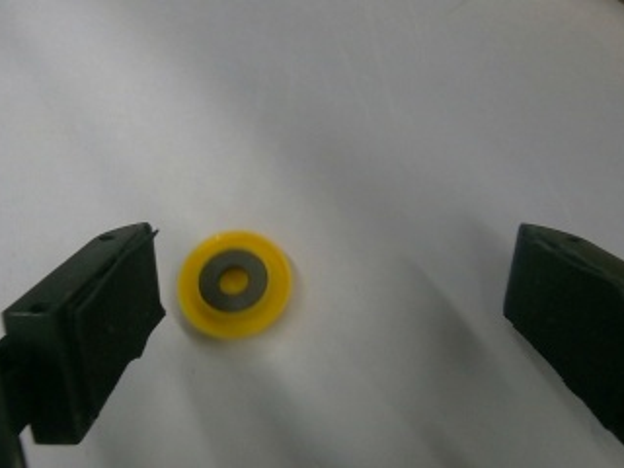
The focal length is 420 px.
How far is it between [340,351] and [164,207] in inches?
2.59

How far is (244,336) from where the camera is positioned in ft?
0.354

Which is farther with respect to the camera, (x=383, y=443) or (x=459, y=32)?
(x=459, y=32)

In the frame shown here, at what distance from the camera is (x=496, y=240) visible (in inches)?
4.78

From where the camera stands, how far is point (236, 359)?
0.106 metres

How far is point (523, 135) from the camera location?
138 mm

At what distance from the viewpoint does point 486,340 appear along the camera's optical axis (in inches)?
4.30

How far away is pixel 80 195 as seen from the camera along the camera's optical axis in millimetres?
126

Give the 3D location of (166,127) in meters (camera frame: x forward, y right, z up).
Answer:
(0.138, -0.048, 0.035)

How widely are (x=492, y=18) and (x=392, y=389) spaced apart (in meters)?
0.142

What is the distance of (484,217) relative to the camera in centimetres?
12.5

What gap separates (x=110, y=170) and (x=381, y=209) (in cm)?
8.5

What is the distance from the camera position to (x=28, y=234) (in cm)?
12.0

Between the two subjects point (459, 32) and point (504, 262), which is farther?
point (459, 32)

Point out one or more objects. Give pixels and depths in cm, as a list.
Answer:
- disc [233,283]: 11.4 cm

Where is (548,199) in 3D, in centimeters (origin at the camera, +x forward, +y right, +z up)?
(12.7, 7.0, 1.0)

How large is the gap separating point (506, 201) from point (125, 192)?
0.114 meters

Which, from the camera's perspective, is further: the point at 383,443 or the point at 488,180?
the point at 488,180
